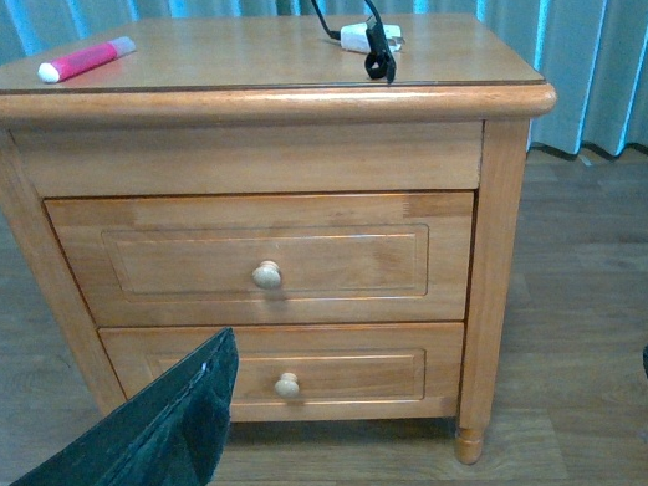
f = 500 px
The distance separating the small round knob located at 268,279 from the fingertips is 0.36 m.
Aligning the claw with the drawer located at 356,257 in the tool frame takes 0.04 m to the left and 0.18 m down.
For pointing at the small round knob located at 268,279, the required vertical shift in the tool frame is down.
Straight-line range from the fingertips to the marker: 0.44 m.
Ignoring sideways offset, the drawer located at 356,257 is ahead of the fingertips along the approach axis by 0.30 m.
